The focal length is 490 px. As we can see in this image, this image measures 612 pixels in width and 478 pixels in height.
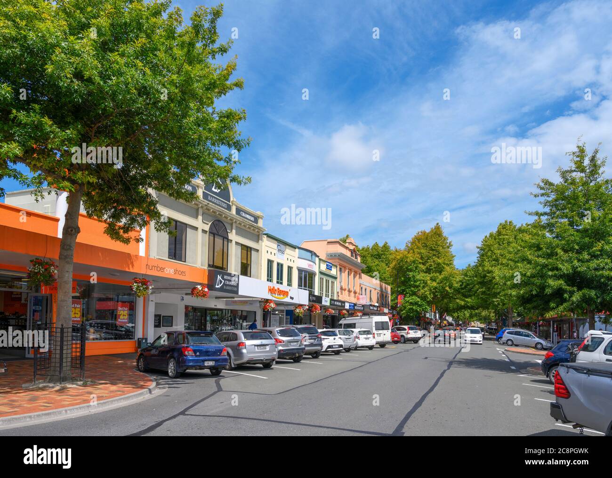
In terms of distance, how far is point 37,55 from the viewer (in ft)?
34.1

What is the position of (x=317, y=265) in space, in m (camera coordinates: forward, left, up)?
(44.62, -1.01, -2.43)

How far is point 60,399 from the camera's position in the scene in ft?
33.6

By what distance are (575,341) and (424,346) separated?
20.4 meters

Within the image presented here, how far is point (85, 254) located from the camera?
1614 centimetres

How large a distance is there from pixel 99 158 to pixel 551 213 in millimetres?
17810

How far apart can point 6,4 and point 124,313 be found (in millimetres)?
14013

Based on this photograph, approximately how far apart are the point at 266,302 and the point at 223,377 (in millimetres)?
13183

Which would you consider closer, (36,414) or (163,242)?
(36,414)

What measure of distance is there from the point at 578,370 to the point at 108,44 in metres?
11.7

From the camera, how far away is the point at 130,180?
45.5 feet

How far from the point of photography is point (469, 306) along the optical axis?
75375 millimetres

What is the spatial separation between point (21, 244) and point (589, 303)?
19.4m

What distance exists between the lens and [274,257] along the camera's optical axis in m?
36.2

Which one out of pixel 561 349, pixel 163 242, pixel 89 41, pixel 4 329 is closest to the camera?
pixel 89 41

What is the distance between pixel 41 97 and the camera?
1144 cm

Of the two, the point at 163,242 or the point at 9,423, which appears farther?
the point at 163,242

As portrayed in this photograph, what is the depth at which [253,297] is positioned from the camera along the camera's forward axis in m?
27.3

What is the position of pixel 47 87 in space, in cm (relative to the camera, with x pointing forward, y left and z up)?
(1076, 568, 333)

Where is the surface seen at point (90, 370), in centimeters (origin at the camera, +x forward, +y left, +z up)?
(1559, 686, -418)

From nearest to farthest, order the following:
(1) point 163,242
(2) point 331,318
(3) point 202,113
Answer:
(3) point 202,113 → (1) point 163,242 → (2) point 331,318

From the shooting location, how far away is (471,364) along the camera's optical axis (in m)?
21.9
